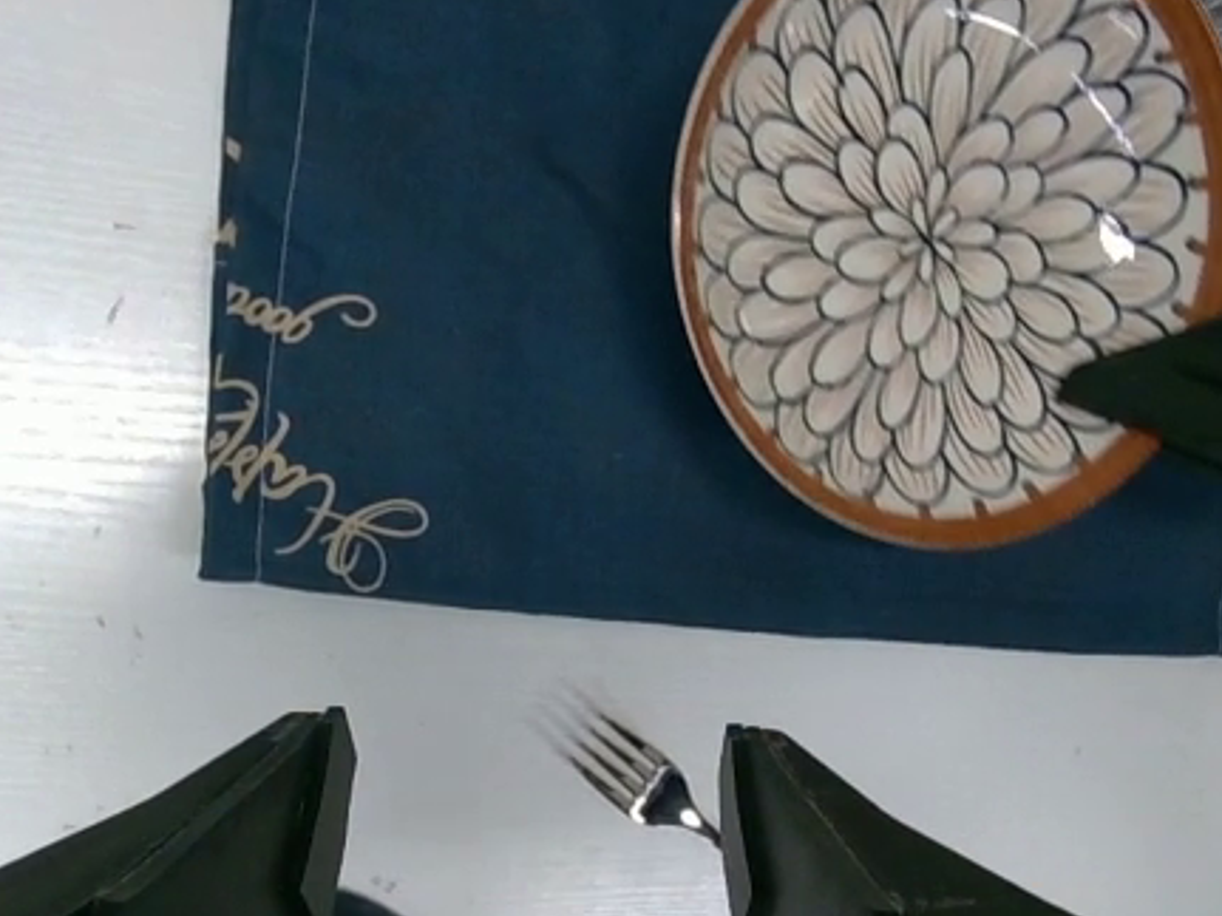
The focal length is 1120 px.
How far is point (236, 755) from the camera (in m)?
0.129
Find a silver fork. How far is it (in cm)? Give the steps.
Position in the image: (613, 758)
Opposite edges: (609, 802), (659, 752)
Apparent size = √((659 − 609)² + (802 − 752)²) = 71 px
Physical size ≈ 2.7 cm
Depth = focal length × physical size / apparent size = 1120 × 2.7 / 71 = 42.6 cm
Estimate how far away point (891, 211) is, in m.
0.374
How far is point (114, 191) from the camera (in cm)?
34.4
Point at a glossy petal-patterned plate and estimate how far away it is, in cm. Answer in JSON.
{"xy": [959, 185], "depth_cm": 38.1}
